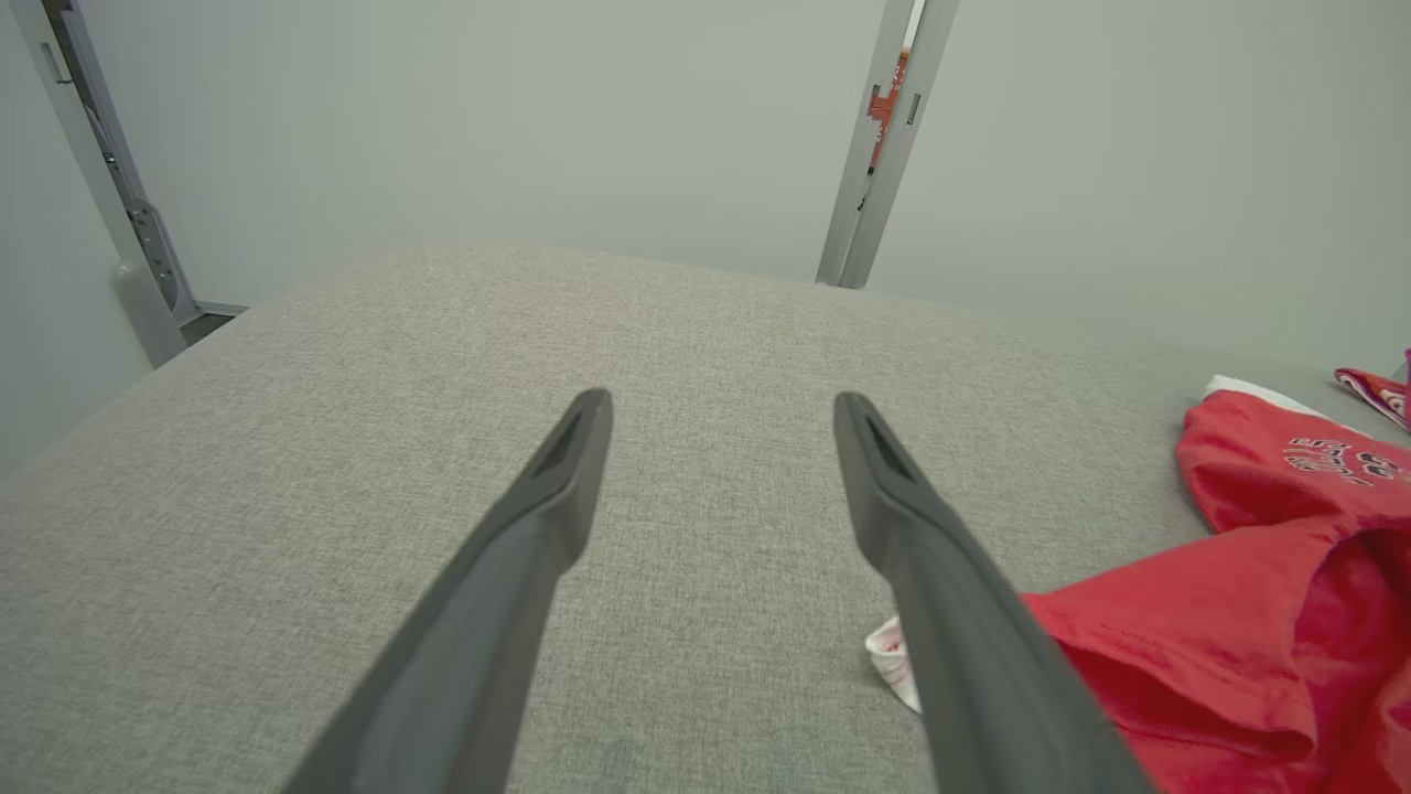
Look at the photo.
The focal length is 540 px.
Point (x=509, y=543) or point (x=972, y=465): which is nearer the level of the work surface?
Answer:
point (x=972, y=465)
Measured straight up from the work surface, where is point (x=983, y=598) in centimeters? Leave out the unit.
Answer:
12.9
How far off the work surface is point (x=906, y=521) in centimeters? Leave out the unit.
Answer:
12.6
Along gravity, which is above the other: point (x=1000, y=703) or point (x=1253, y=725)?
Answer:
point (x=1000, y=703)
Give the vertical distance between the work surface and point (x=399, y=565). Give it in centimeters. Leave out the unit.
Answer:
0.0
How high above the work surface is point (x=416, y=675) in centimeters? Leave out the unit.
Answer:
12.2
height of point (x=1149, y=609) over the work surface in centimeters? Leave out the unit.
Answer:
2.6
